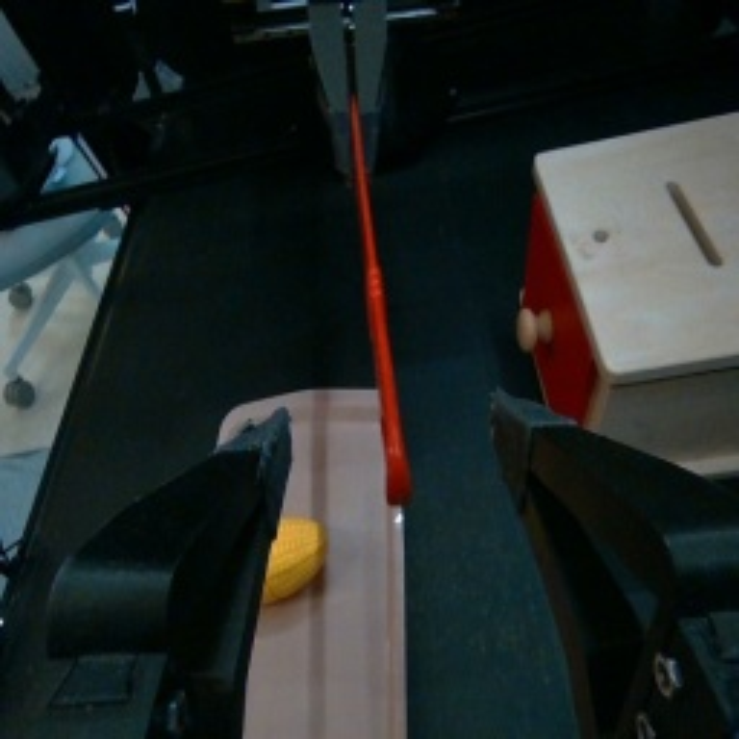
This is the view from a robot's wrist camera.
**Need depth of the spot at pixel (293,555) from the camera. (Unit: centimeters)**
~30.5 centimetres

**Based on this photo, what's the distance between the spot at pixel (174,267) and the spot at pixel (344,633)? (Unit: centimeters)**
~37.6 centimetres

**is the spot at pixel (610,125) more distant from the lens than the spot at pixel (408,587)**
yes

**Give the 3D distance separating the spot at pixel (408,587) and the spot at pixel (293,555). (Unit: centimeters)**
~8.2 centimetres

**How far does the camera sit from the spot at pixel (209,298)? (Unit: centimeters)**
~48.8 centimetres

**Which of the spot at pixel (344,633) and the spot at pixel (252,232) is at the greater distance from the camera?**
the spot at pixel (252,232)

